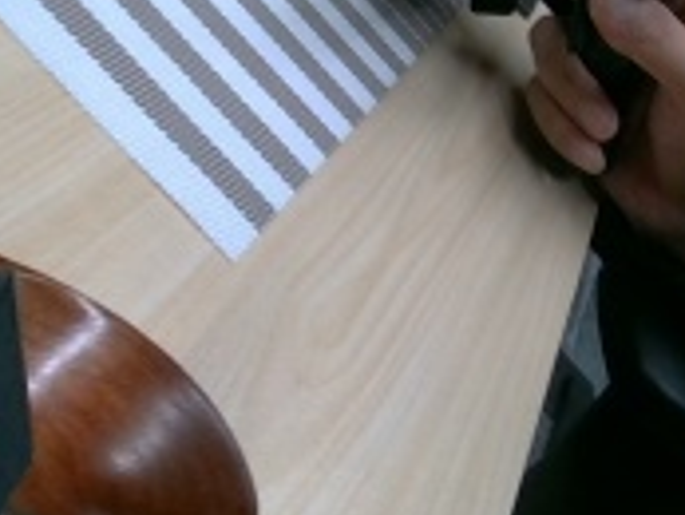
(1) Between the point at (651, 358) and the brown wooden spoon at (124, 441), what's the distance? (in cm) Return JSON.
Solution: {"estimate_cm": 27.2}
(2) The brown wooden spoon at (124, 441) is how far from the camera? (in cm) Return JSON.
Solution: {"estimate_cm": 14.6}
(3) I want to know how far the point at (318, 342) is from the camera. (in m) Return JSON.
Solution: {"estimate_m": 0.212}
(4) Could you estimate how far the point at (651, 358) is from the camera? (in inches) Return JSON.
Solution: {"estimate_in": 14.2}
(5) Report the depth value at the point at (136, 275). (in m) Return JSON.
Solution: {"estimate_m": 0.185}
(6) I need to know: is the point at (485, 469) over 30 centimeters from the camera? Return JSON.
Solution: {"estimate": false}
